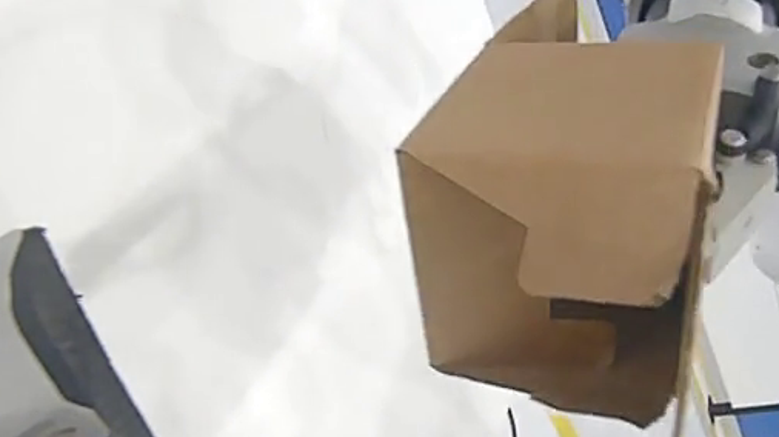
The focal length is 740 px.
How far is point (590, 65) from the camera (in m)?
0.22
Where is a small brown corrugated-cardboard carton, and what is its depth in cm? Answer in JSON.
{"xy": [562, 174], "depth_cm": 17.9}
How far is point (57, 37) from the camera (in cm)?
28.2
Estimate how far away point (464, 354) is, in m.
0.23
